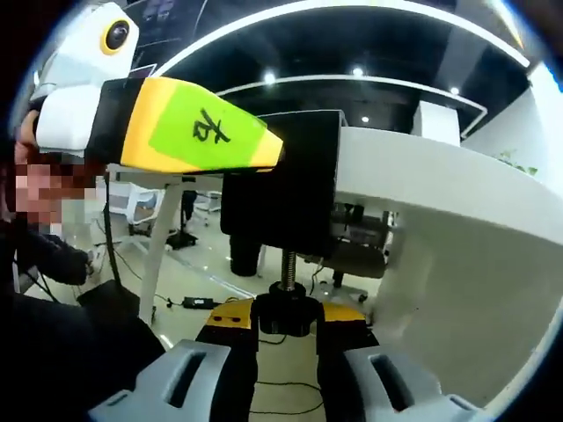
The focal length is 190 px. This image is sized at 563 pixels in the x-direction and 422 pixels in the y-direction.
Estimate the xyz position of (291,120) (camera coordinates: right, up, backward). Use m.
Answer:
(0.000, 0.032, -0.061)

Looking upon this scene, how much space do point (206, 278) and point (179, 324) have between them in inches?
21.34

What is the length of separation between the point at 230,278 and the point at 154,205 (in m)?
0.849

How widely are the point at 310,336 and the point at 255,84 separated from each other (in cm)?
393.7

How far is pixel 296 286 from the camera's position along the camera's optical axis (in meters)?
0.097

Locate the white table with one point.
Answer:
[440,189]

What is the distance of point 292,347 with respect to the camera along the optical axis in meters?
0.702

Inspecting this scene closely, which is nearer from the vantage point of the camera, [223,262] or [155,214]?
[155,214]

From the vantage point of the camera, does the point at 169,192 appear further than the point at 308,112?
Yes

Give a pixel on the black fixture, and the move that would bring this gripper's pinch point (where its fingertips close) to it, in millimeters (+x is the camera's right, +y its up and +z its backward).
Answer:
[281, 189], offset (-14, 63, 64)

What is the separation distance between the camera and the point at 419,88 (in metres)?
1.930

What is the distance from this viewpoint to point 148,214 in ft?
3.751

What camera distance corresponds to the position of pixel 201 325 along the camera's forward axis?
723 mm

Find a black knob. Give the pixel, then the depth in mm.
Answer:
(283,314), 89 mm

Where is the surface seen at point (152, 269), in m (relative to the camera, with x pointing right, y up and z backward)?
(-0.501, -0.212, -0.515)

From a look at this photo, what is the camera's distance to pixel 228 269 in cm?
141.3

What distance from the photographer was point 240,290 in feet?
3.763

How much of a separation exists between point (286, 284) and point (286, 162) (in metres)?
0.064

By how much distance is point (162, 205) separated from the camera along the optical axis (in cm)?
51.4

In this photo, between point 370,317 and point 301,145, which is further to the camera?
point 370,317
